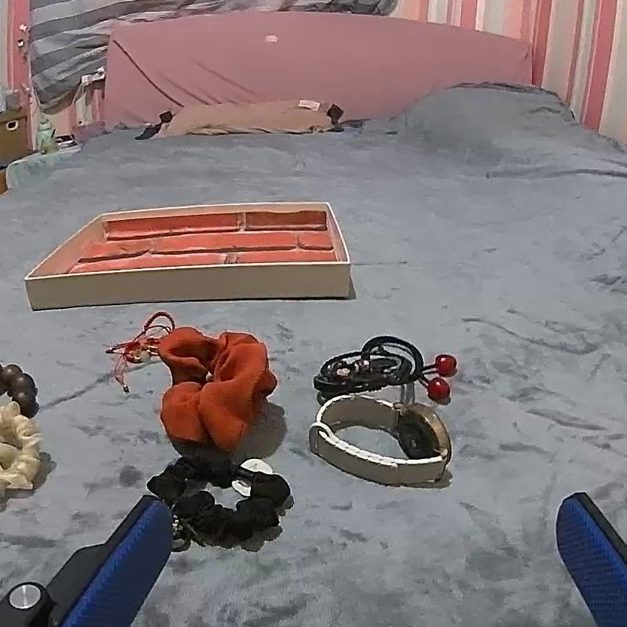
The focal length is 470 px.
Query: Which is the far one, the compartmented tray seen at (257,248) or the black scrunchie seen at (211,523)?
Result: the compartmented tray
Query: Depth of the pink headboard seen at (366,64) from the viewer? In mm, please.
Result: about 1727mm
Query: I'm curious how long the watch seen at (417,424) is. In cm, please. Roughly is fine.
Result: about 8cm
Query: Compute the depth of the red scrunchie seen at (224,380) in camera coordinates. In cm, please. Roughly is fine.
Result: about 25cm
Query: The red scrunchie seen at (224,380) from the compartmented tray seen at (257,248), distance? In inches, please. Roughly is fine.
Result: about 13in
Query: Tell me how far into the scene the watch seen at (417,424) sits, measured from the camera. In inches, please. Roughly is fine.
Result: about 11in
